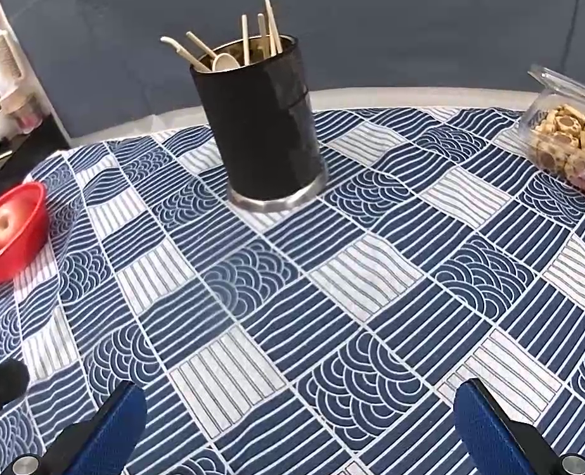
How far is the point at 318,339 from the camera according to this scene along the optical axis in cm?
29.9

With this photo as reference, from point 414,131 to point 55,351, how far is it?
1.620ft

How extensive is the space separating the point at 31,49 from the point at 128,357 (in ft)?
2.16

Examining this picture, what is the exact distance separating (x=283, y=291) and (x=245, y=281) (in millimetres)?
40

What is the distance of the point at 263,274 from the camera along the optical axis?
35.6cm

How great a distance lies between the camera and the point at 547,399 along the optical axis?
8.70 inches

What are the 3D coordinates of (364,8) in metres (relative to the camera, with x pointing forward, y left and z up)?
(0.471, -0.098, 0.322)

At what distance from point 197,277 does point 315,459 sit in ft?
0.68

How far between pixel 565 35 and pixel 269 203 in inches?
19.50

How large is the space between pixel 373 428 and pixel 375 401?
2.0 cm

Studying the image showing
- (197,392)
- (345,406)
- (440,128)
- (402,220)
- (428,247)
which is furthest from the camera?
(440,128)

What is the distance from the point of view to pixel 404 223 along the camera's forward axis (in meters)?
0.37

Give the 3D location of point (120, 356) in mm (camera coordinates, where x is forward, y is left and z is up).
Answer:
(321, 159, -106)

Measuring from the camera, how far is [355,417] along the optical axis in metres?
0.25

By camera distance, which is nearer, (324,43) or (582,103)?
(582,103)

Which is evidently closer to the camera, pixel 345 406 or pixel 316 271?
pixel 345 406

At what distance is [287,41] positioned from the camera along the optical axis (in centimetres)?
35.8

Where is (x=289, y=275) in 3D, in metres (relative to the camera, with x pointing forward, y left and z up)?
(0.349, 0.002, -0.034)

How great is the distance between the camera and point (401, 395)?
0.25m

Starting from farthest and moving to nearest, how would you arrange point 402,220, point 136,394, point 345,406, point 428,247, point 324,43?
point 324,43 → point 402,220 → point 428,247 → point 345,406 → point 136,394

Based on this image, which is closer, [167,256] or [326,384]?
[326,384]

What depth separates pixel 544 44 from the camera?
1.414 ft

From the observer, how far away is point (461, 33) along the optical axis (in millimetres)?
462
